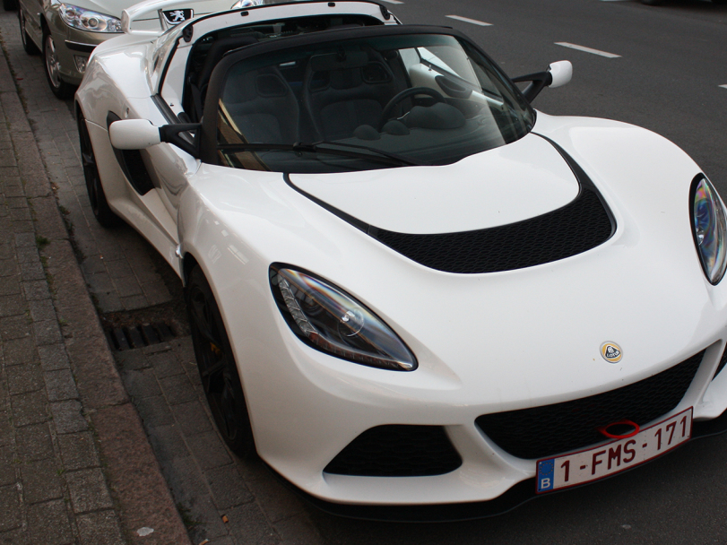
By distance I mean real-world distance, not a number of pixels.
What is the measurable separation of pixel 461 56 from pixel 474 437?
202 centimetres

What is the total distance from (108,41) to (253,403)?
12.4 feet

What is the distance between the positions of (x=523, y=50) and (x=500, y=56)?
0.56 meters

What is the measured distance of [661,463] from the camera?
2.92m

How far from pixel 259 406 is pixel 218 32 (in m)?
2.32

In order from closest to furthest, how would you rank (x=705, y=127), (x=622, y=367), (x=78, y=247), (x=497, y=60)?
1. (x=622, y=367)
2. (x=78, y=247)
3. (x=705, y=127)
4. (x=497, y=60)

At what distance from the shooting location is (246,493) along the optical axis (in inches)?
118

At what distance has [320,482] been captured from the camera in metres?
2.61

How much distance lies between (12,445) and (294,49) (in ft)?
5.97

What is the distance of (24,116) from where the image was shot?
26.1ft

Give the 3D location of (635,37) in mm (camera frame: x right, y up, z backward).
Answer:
(3566, 3094, -11522)

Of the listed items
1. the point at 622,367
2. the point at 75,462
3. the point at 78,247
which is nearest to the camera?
the point at 622,367

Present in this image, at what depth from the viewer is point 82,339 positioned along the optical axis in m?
4.01

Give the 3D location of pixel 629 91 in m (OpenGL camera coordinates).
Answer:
(2.55, 1.73, -8.43)

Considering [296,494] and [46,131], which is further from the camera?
[46,131]

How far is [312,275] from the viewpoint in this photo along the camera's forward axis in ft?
8.75

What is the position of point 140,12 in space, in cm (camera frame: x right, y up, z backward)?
(-165, 192, -679)

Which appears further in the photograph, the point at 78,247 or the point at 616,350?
the point at 78,247

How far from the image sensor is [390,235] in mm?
2841

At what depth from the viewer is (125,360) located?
396cm

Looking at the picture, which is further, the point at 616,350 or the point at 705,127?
the point at 705,127

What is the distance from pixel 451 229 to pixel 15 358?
2015mm

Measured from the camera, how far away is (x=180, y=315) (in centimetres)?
435
